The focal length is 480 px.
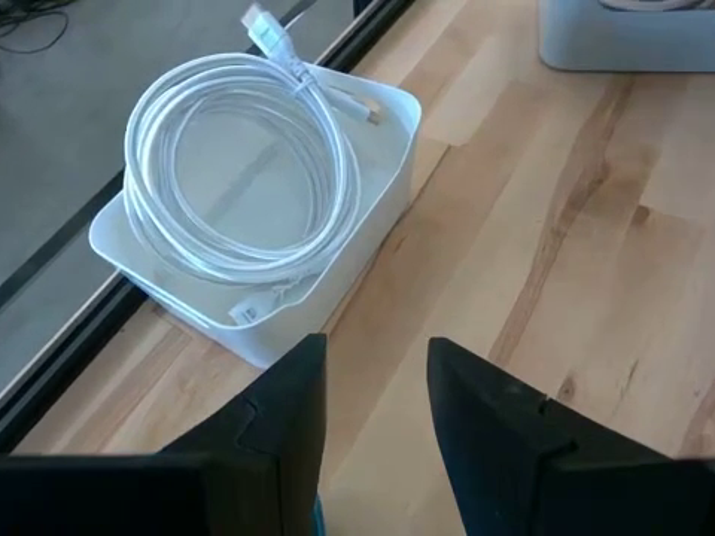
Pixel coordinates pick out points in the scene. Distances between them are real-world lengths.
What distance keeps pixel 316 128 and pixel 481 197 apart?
13.6 cm

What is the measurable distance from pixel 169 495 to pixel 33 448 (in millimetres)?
355

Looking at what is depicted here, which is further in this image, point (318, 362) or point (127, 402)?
point (127, 402)

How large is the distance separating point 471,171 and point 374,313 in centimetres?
14.2

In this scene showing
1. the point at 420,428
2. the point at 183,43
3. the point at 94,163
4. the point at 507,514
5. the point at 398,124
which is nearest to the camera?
the point at 507,514

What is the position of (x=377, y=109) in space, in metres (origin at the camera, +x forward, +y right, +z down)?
(0.331, 0.013, -0.108)

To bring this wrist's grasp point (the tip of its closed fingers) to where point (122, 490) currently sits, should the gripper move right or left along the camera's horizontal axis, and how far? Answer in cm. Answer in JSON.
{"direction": "left", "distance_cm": 2.2}

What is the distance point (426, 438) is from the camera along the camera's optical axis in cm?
28.5

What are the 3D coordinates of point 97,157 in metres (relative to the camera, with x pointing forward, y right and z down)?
(1.551, -0.859, -0.366)

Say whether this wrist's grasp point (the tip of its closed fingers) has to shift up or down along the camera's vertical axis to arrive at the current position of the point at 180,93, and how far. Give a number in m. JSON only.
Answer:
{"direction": "up", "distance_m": 0.128}

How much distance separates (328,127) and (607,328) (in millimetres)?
217

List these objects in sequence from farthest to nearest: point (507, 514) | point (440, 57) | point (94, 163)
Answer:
point (94, 163) → point (440, 57) → point (507, 514)

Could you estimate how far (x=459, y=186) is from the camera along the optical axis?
38.0 cm

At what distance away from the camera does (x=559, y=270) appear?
13.06 inches

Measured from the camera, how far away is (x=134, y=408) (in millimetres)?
317

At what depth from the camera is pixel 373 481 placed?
27.7cm

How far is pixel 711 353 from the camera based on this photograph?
29.0cm

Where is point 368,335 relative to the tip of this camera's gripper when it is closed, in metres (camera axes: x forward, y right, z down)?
(0.215, 0.002, 0.025)

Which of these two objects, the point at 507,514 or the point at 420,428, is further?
the point at 420,428

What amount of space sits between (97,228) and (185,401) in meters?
0.125

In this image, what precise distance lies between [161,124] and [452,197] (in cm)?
21.3

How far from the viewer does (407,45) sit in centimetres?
48.1

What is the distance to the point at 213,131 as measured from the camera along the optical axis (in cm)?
32.7

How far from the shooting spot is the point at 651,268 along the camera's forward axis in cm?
32.4

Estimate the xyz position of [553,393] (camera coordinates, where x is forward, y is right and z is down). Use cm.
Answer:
(29.0, 11.5, 7.5)

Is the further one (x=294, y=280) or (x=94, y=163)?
(x=94, y=163)

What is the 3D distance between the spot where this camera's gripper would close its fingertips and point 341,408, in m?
0.204
